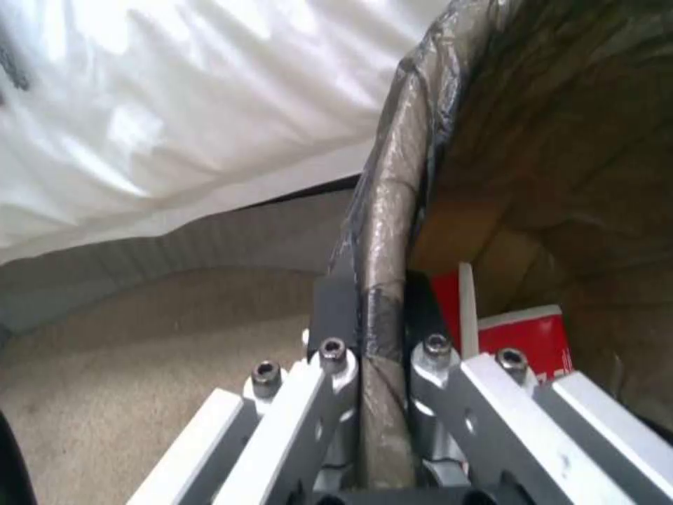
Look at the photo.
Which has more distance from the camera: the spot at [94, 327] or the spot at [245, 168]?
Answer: The spot at [94, 327].
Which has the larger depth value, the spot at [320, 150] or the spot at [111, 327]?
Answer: The spot at [111, 327].
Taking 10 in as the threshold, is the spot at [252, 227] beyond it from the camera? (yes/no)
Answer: Yes.
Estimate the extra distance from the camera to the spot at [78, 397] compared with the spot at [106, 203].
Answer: 9.8 in.
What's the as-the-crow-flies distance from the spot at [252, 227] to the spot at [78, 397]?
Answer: 16.2 in.
